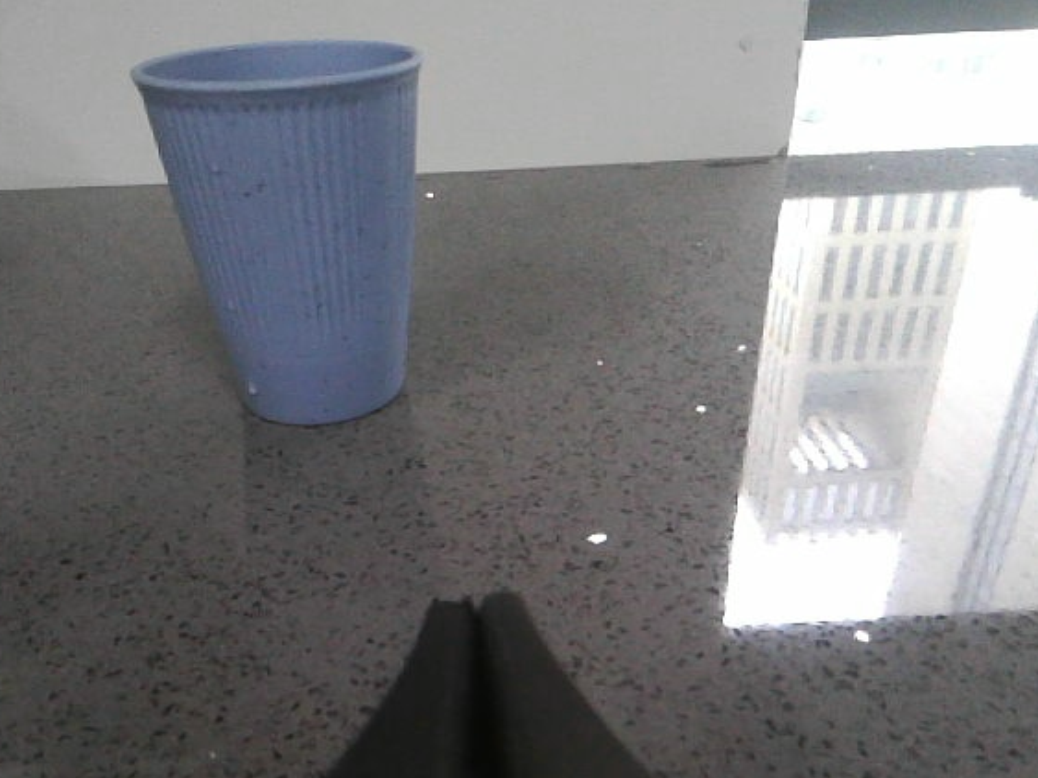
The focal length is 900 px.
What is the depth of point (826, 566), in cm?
22.4
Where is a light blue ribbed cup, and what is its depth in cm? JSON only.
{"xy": [286, 139], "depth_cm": 22.9}
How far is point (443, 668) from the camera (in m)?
0.093
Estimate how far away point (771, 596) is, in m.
0.215
